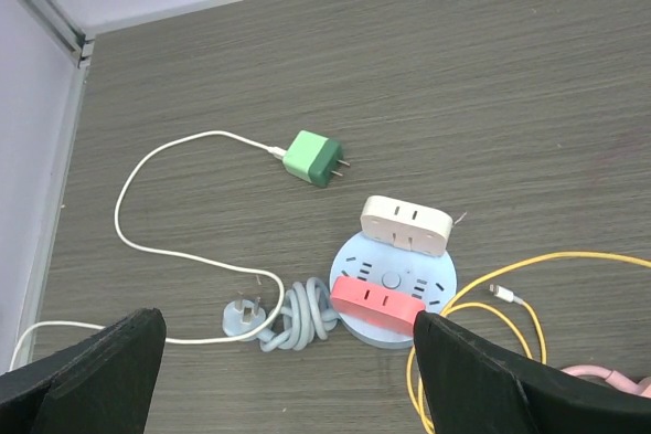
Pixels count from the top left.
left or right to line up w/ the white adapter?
right
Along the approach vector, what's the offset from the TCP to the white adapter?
about 13.4 centimetres
